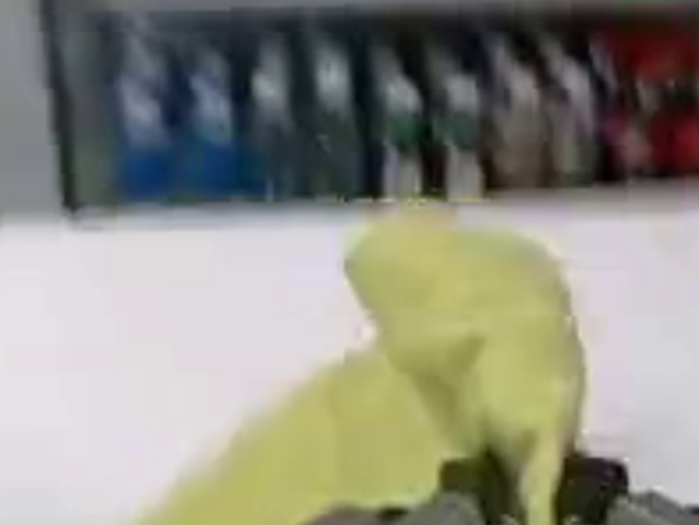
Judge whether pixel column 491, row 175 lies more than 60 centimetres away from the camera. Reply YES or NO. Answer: YES
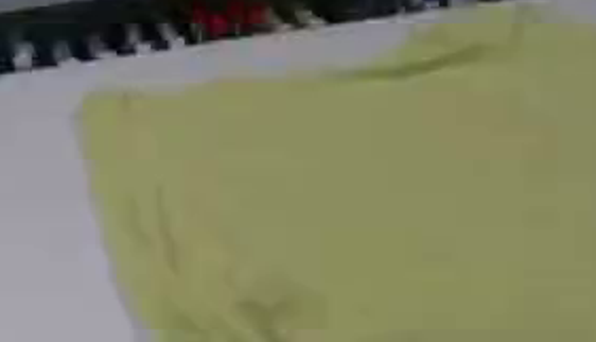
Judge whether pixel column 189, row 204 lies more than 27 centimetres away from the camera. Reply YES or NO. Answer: YES
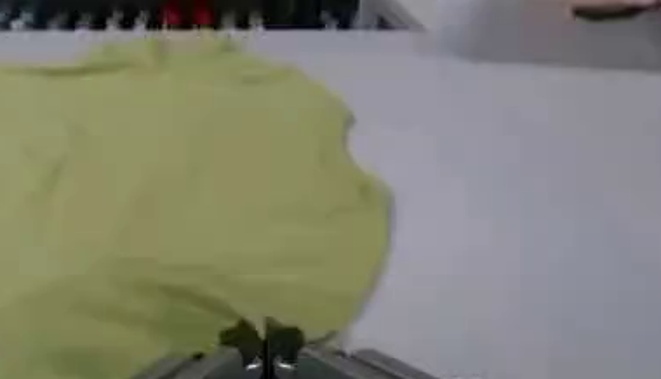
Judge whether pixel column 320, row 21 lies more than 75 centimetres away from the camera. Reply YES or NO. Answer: YES
